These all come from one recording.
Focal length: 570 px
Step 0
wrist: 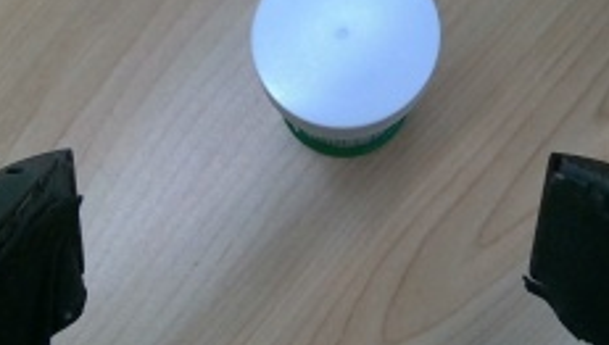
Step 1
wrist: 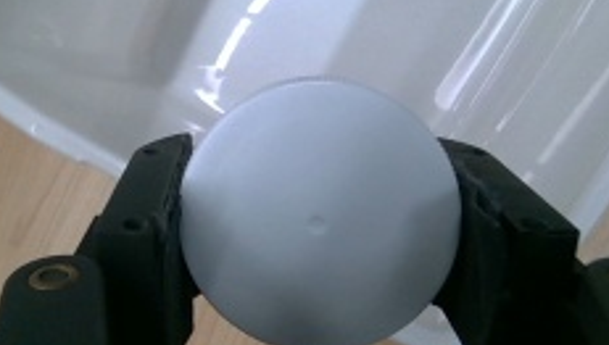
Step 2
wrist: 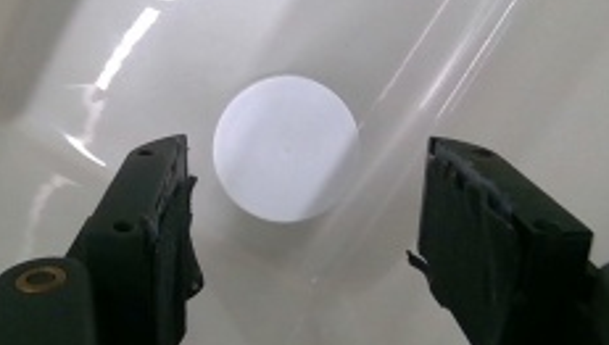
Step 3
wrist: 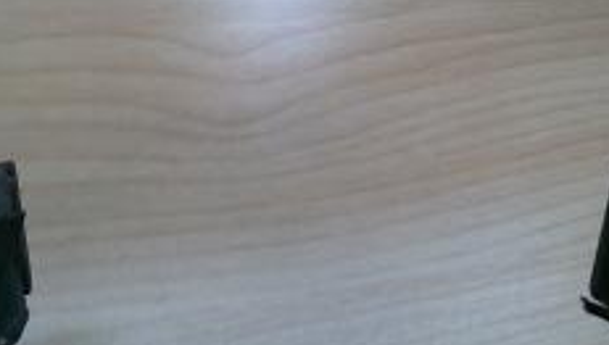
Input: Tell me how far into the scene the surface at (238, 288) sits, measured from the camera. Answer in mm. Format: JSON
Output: {"answer_mm": 119}
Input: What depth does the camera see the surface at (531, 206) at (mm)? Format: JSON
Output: {"answer_mm": 147}
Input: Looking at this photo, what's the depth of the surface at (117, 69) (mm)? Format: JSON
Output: {"answer_mm": 149}
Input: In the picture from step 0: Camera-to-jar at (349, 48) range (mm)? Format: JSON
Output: {"answer_mm": 123}
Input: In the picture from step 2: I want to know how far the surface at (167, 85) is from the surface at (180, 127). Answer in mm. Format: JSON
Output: {"answer_mm": 16}
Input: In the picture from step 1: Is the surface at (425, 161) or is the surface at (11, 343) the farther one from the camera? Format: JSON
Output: {"answer": "surface at (425, 161)"}
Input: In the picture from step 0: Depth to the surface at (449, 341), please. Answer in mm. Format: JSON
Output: {"answer_mm": 166}
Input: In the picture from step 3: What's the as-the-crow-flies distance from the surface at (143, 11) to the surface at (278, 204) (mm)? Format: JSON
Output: {"answer_mm": 75}
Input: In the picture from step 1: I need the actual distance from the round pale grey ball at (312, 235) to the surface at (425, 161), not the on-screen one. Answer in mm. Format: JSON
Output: {"answer_mm": 21}
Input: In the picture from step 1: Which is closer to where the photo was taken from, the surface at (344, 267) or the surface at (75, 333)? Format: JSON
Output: {"answer": "surface at (75, 333)"}
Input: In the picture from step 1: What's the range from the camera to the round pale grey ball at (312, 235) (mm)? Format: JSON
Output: {"answer_mm": 89}
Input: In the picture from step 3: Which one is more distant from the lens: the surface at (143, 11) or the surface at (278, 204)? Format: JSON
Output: {"answer": "surface at (143, 11)"}
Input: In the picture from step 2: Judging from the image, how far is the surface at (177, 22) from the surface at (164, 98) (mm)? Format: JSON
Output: {"answer_mm": 28}
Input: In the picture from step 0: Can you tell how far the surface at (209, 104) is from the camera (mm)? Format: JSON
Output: {"answer_mm": 179}
